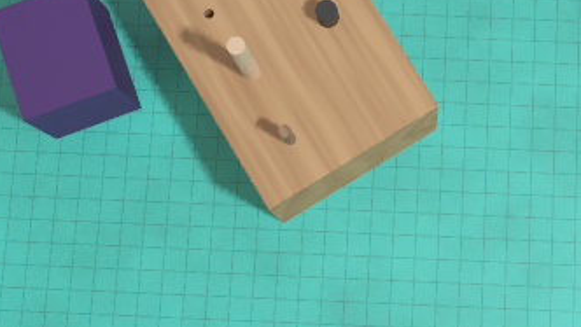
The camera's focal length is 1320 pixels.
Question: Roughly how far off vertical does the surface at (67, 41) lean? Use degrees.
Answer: Approx. 90 deg.

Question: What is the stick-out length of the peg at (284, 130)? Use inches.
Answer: Approx. 0.9 in.

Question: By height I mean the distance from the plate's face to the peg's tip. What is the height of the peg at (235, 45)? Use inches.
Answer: Approx. 2.0 in.

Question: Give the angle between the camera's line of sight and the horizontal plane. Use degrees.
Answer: Approx. 81 deg.

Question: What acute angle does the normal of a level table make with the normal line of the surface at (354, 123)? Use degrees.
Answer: Approx. 0 deg.

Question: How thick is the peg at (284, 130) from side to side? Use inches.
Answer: Approx. 0.2 in.

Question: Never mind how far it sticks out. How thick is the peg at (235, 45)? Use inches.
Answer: Approx. 0.3 in.

